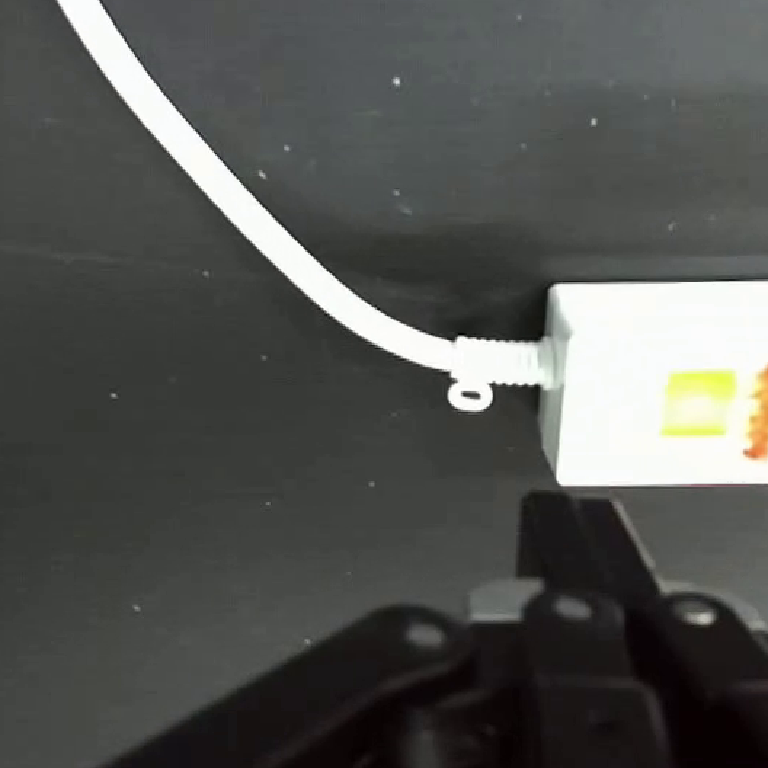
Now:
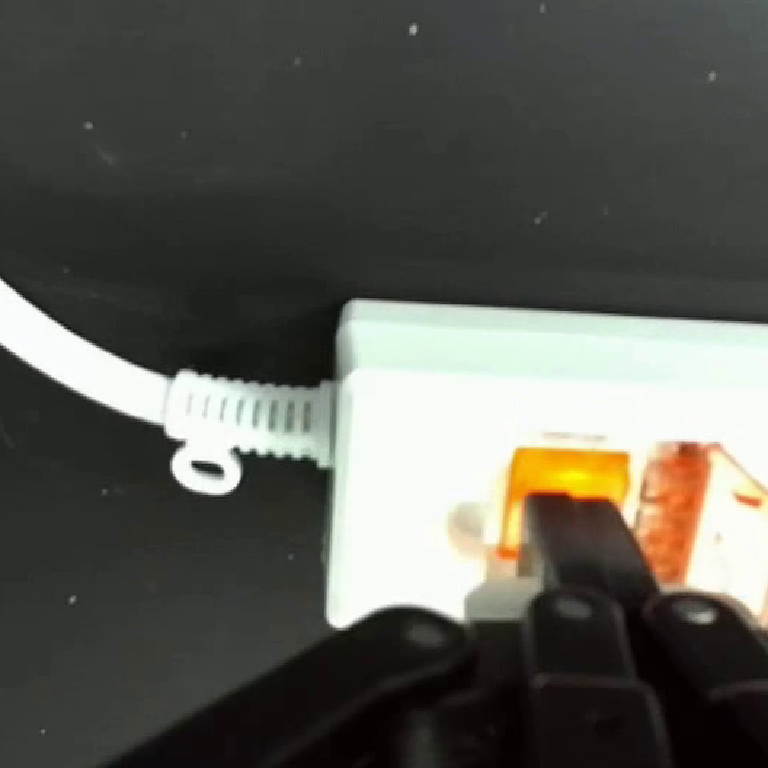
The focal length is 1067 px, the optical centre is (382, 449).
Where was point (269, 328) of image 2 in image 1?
[504, 304]
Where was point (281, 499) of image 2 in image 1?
[507, 413]
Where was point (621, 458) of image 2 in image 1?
[731, 374]
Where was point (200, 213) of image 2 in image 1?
[462, 239]
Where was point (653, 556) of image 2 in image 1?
[755, 431]
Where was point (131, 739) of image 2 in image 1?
[406, 576]
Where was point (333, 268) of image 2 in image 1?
[544, 266]
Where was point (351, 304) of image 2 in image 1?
[554, 287]
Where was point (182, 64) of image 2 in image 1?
[454, 152]
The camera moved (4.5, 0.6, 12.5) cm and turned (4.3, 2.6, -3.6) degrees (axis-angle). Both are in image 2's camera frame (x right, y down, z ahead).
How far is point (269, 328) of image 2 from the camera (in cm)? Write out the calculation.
Match in image 1: (504, 304)
Lens distortion: small
Corrected for the turn = (504, 304) rotated by (-4.3, -2.6, 3.6) degrees = (461, 392)
Shift in x = 461 - 269 = 192 px
Pixels from centre = 461 - 382 = 79 px
Depth = (focal length × move right - pixels from centre × move ahead) / shift = (1067 × 4.5 - 79 × 12.5) / 192 = (4801.5 - 987.5) / 192 = 3814 / 192 = 19.9 cm
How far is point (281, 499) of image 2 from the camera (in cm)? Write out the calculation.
Match in image 1: (507, 413)
Lens distortion: small
Corrected for the turn = (507, 413) rotated by (-4.3, -2.6, 3.6) degrees = (458, 499)
Shift in x = 458 - 281 = 177 px
Pixels from centre = 458 - 382 = 76 px
Depth = (focal length × move right - pixels from centre × move ahead) / shift = (1067 × 4.5 - 76 × 12.5) / 177 = (4801.5 - 950) / 177 = 3851.5 / 177 = 21.8 cm
